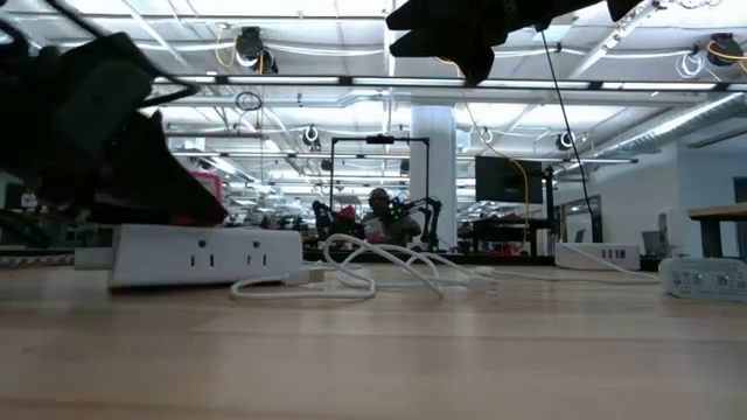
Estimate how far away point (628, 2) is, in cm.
32.7
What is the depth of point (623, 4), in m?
0.332
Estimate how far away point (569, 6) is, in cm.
33.5
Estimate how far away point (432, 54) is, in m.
0.369
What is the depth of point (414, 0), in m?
0.320
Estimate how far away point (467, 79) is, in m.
0.415
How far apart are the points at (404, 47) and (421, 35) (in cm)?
2.1
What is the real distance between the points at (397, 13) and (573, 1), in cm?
15.3
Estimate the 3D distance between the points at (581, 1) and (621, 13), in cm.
4.1
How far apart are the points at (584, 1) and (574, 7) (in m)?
0.008
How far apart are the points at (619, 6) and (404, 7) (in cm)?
19.3
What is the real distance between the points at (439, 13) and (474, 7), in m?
0.029
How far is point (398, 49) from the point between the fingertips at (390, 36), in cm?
2.1
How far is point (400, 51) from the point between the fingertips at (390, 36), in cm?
2.2
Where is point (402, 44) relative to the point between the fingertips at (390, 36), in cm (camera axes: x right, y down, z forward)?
1.2, -0.1, 1.9
